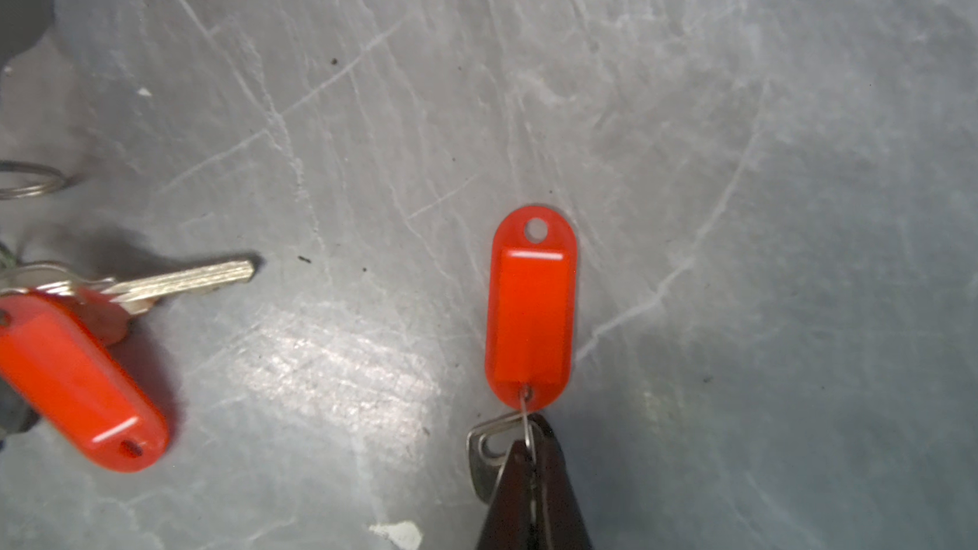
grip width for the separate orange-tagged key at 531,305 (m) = 0.022
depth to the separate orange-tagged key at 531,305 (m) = 0.101
